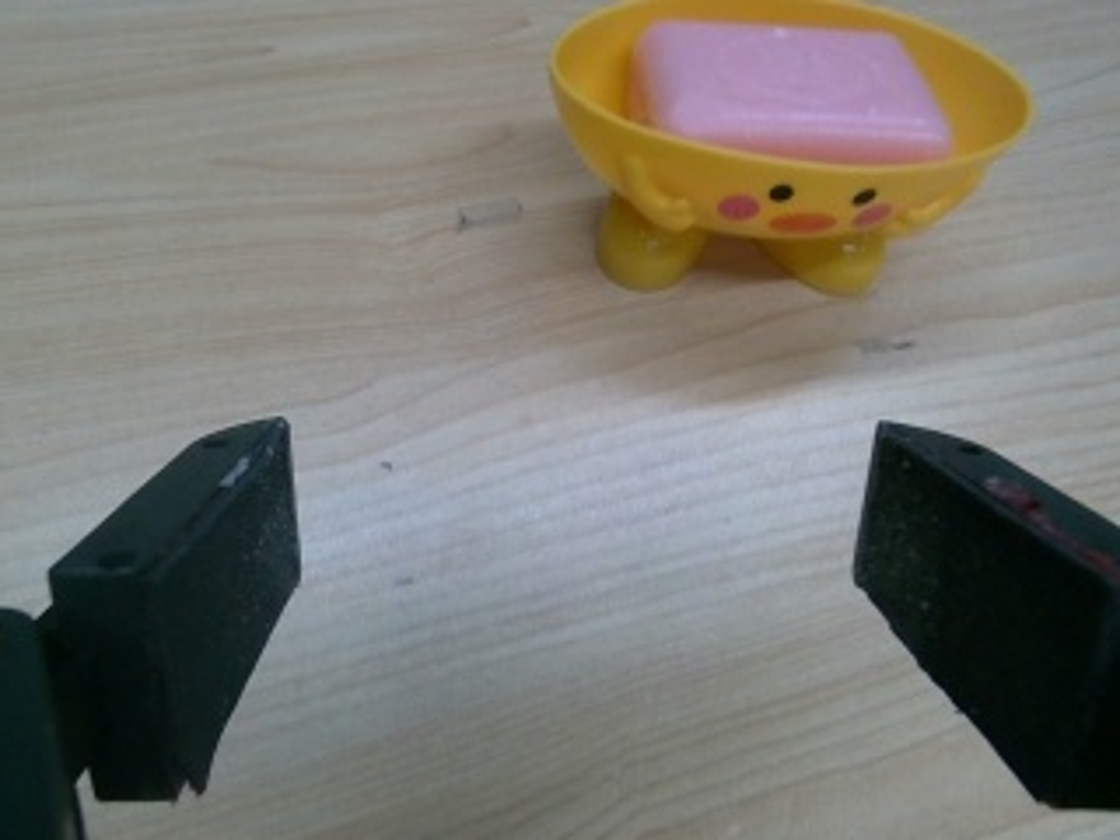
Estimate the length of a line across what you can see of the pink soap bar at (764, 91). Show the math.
Real size ≈ 7.7 cm
Opposite edges: (636, 84), (937, 102)
Size in the image = √((937 - 636)² + (102 - 84)²) = 302 px
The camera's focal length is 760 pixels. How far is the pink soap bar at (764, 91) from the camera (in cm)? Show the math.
Depth = focal length · real size / size in the image = 760 · 7.7 / 302 = 19.4 cm
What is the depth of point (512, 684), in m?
0.165
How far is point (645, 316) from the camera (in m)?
0.222
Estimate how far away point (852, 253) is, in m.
0.224
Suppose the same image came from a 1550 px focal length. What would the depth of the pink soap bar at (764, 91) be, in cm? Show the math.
Depth = focal length · real size / size in the image = 1550 · 7.7 / 302 = 39.5 cm
